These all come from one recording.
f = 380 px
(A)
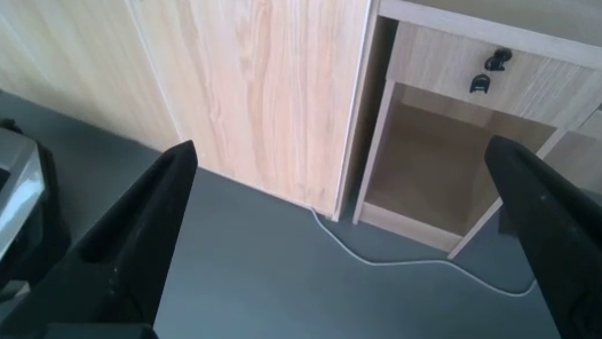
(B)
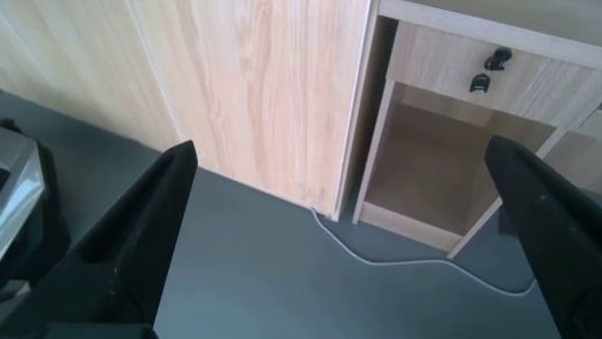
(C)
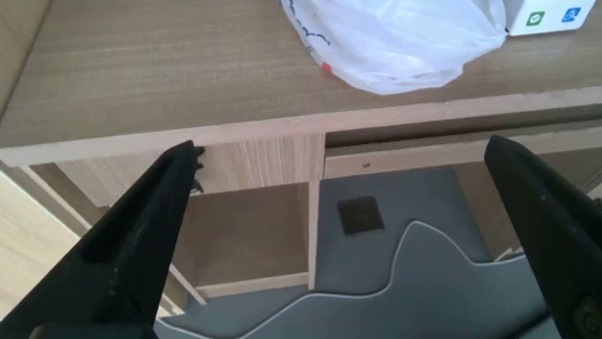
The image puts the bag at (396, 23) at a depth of 12.5 in.
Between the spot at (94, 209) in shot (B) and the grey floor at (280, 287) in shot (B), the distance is 21.6 in.
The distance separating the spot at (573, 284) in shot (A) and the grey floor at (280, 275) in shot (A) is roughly 35.7 in.
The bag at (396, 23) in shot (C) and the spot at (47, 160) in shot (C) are 13.7 in apart.
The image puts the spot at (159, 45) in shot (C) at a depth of 16.7 in.
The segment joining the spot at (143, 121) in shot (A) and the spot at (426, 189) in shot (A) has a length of 29.1 in.
